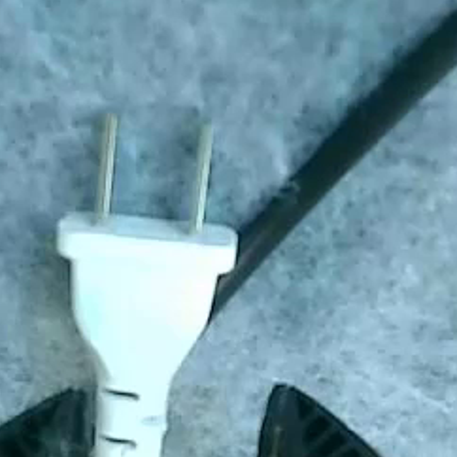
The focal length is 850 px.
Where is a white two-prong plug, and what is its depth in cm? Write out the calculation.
Position in the image: (146, 272)
Endpoints: (73, 274), (206, 323)
Apparent size = √((206 − 73)² + (323 − 274)²) = 142 px
True size ≈ 1.9 cm
Distance = focal length × true size ÷ apparent size = 850 × 1.9 ÷ 142 = 11.4 cm
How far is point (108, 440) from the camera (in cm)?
12.2
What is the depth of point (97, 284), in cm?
11.2
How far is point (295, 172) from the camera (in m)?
0.119
